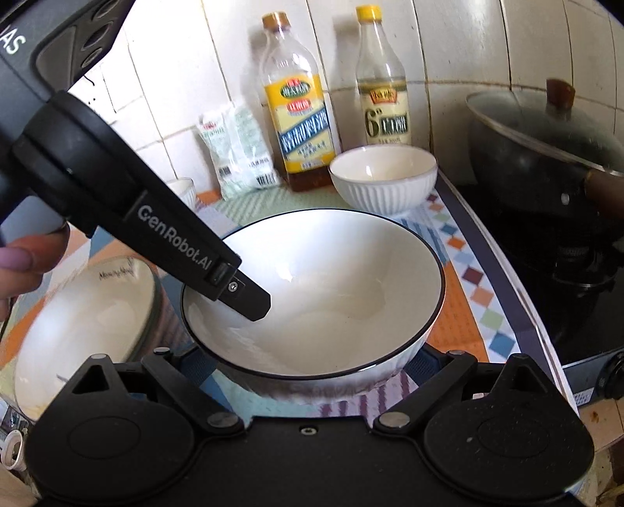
<question>How far away does the large bowl at pixel (x=324, y=296) sit from the point where this was shot? I need it in inches. Use a full sentence.</question>
<answer>By my estimate, the large bowl at pixel (x=324, y=296) is 6.3 inches from the camera.</answer>
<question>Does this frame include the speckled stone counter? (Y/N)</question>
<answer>N</answer>
<question>Estimate depth: the bag. I need it in inches. Use a full sentence.</question>
<answer>The bag has a depth from the camera of 15.5 inches.</answer>
<question>Estimate the distance that separates the surface at (x=495, y=420) and the surface at (x=202, y=319). I need it in inches. Use a full sentence.</question>
<answer>The estimated distance from the surface at (x=202, y=319) to the surface at (x=495, y=420) is 4.4 inches.</answer>
